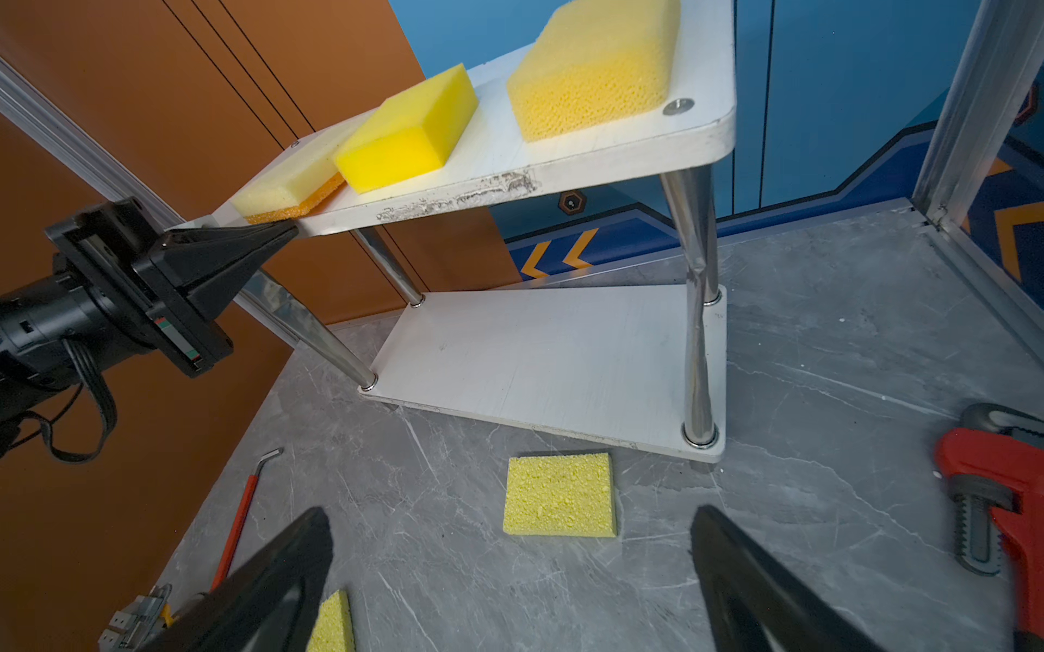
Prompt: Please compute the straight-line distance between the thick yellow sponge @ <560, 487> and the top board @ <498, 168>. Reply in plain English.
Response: Between the thick yellow sponge @ <560, 487> and the top board @ <498, 168>, the distance is 34 cm.

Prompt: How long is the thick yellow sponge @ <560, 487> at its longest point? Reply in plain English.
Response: At its longest, the thick yellow sponge @ <560, 487> measures roughly 12 cm.

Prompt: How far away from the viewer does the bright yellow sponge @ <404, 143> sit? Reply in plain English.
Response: The depth of the bright yellow sponge @ <404, 143> is 21 cm.

